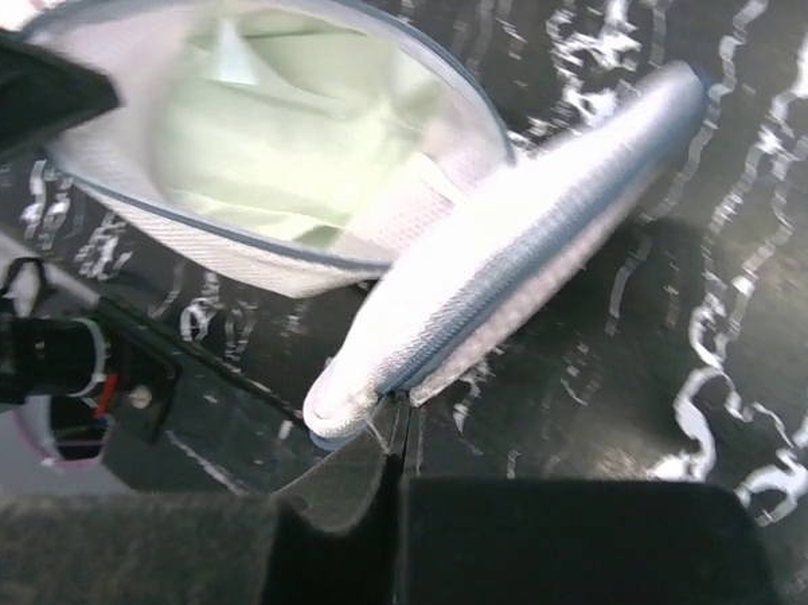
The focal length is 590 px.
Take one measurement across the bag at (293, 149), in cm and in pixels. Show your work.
Physical span ≈ 19.4 cm
Edges: (49, 149), (512, 149)
Apparent span = 512 − 49 = 463 px
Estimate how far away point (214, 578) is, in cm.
3.1
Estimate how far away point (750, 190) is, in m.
0.279
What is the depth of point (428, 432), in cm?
10.5
